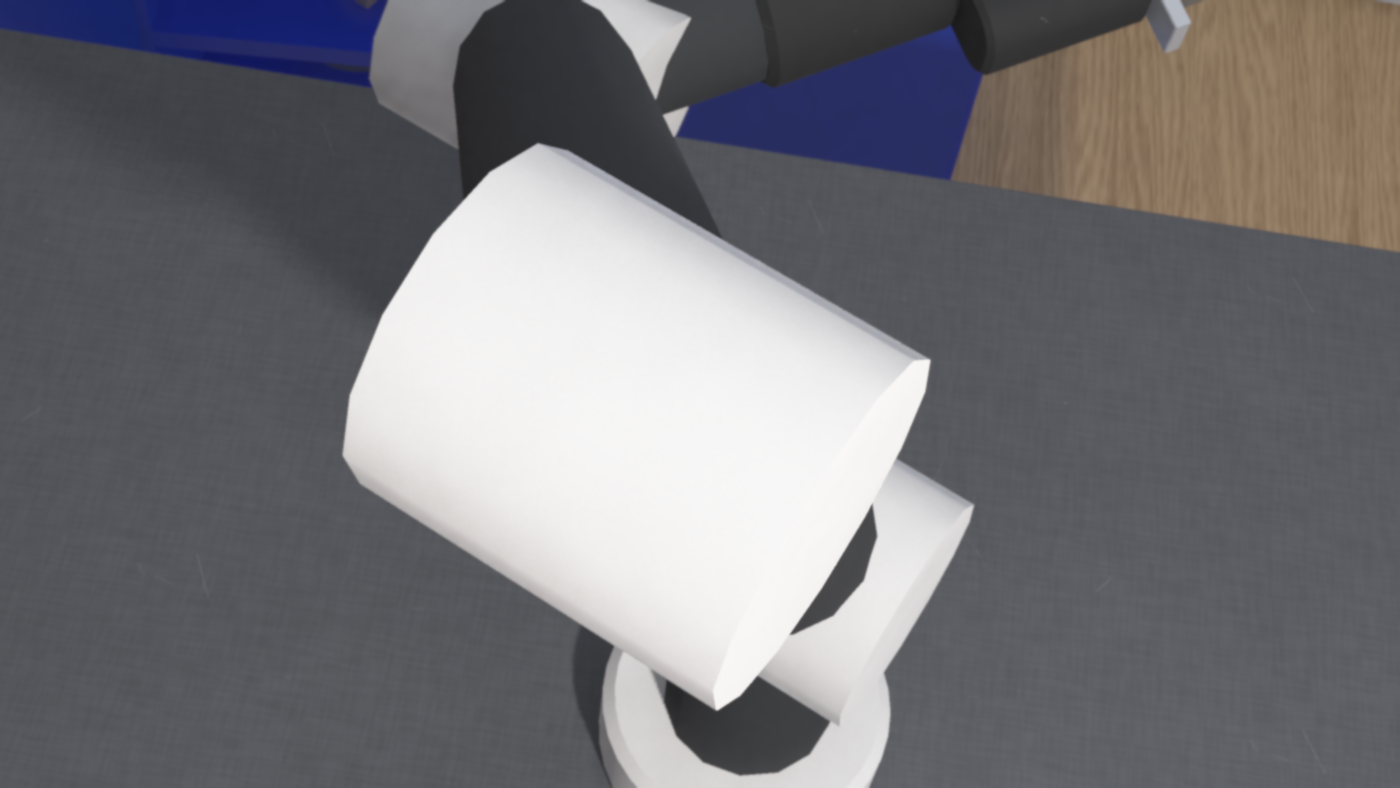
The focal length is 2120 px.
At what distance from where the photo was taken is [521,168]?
392 millimetres

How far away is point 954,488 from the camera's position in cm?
82.5

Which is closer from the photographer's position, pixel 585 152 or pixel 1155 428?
pixel 585 152

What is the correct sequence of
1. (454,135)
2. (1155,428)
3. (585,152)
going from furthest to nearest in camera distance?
(1155,428), (454,135), (585,152)

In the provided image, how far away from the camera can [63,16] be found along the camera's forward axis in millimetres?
1481

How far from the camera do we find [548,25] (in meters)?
0.622

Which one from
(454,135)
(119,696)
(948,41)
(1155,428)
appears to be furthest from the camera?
(948,41)

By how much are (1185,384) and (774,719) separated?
0.273 m

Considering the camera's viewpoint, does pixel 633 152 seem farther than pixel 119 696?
No

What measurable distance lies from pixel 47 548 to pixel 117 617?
0.039 meters

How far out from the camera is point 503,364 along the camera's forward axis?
14.70 inches

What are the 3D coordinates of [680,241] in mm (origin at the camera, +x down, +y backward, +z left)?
(-28, -390, 4)

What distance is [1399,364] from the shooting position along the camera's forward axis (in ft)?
2.871

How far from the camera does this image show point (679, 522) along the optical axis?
1.199ft

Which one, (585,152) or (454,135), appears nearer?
(585,152)

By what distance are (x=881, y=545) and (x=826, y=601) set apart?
4.1 cm

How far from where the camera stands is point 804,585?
1.345 ft

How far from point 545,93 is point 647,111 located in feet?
0.087

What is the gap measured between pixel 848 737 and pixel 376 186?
0.312m

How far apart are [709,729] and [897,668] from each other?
0.112 m

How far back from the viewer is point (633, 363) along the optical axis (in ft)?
1.212

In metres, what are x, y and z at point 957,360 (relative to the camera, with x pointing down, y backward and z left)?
(-0.014, -0.857, -0.104)

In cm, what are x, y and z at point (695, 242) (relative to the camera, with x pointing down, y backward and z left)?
(-2.8, -39.1, 0.1)
